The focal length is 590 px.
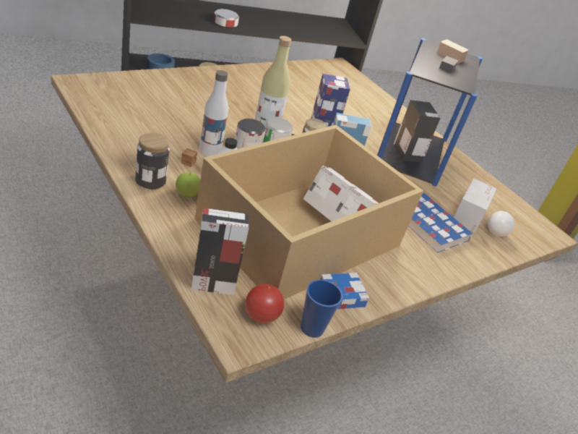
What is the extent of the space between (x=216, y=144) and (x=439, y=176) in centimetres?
63.6

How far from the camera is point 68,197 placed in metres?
2.27

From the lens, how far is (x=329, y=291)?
45.11 inches

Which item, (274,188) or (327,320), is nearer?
(327,320)

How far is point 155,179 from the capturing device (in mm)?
1385

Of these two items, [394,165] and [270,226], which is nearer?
[270,226]

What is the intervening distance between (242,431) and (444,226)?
79.8 cm

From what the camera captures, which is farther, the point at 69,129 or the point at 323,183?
the point at 69,129

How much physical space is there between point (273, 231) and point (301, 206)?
354mm

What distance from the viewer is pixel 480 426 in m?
1.84

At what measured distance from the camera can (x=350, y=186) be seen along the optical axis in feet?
4.48

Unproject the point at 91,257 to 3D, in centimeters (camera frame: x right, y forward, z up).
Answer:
(-68.9, 205.2, -14.0)

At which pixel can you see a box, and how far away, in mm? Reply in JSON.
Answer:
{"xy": [452, 50], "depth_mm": 1675}

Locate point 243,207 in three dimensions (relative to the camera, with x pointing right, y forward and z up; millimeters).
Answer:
(-93, 1192, 20)

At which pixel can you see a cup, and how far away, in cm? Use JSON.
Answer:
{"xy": [317, 312], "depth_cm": 110.0}

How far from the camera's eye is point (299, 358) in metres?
1.90

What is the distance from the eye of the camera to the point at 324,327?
1138 millimetres

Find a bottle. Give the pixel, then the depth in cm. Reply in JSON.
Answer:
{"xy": [274, 85], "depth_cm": 156.6}

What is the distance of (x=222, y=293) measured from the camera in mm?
1193

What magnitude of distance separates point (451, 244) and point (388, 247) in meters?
0.18
